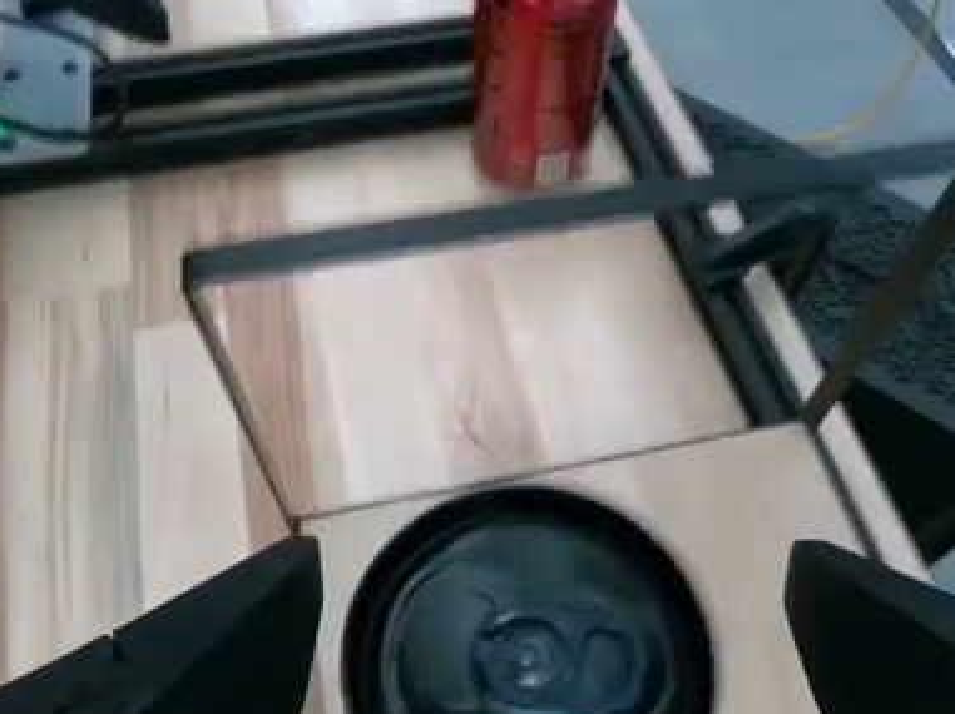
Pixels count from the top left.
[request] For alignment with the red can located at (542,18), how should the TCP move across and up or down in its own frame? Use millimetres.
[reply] 14 to the right / 101 up
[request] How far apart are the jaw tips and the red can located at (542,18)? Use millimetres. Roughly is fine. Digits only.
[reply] 312
